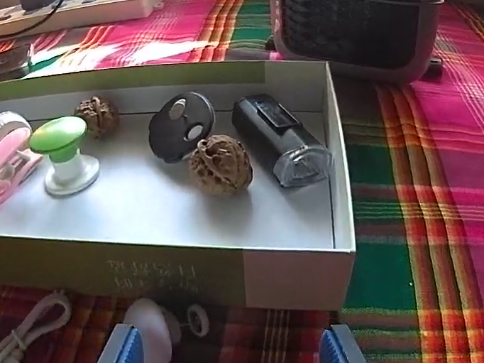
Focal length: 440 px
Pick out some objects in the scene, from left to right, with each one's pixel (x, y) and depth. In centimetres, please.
green and white knob: [70, 171], 22.7 cm
brown walnut: [101, 117], 24.4 cm
black round plastic part: [187, 118], 23.2 cm
brown walnut: [221, 165], 19.7 cm

